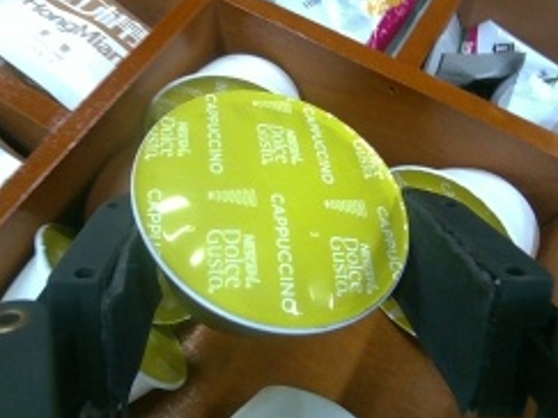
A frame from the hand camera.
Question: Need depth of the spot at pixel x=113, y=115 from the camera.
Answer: 13.0cm.

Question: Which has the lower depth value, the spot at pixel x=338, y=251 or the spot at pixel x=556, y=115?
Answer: The spot at pixel x=338, y=251.

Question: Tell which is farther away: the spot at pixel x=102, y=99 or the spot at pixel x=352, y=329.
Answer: The spot at pixel x=352, y=329.

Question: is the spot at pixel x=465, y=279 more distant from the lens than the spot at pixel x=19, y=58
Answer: No.

